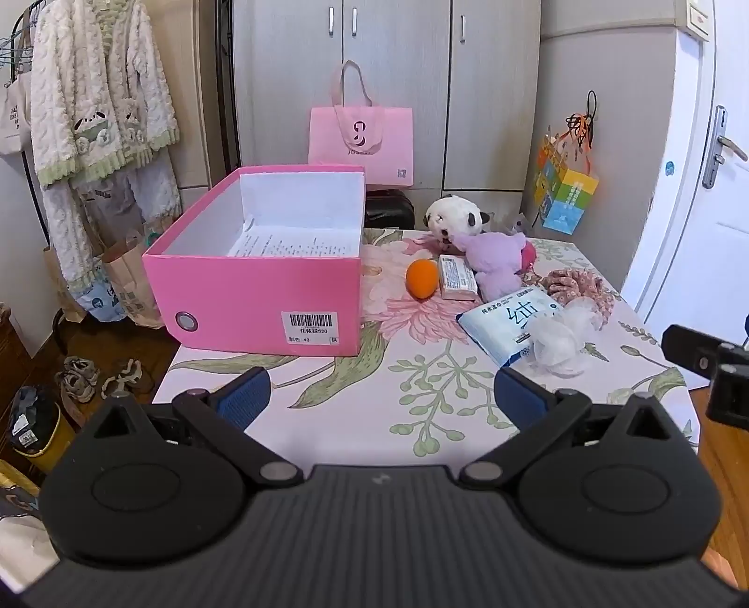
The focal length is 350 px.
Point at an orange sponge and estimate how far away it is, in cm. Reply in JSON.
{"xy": [422, 275], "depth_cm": 40.1}
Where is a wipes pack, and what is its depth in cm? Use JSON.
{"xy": [495, 326], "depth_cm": 35.0}
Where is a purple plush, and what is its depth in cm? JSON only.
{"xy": [492, 254], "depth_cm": 41.4}
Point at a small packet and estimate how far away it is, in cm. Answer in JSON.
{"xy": [456, 275], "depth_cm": 41.9}
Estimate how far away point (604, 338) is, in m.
0.354
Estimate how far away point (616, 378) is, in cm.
30.1
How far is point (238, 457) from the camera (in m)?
0.064
